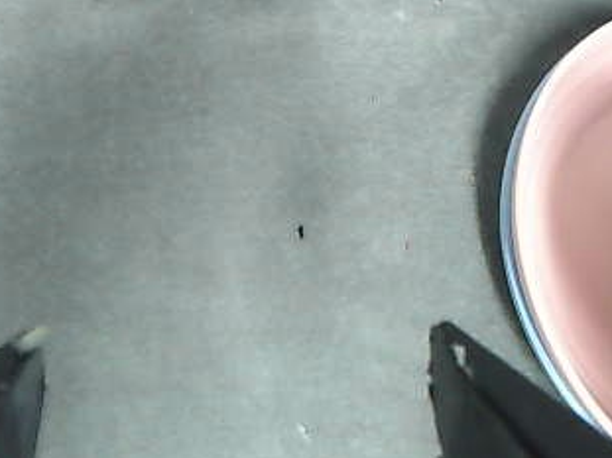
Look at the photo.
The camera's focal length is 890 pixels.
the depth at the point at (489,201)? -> approx. 36.8 cm
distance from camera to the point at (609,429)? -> approx. 33.5 cm
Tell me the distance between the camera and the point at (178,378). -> approx. 32.3 cm
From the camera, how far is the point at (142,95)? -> approx. 33.9 cm
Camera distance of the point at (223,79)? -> approx. 34.8 cm
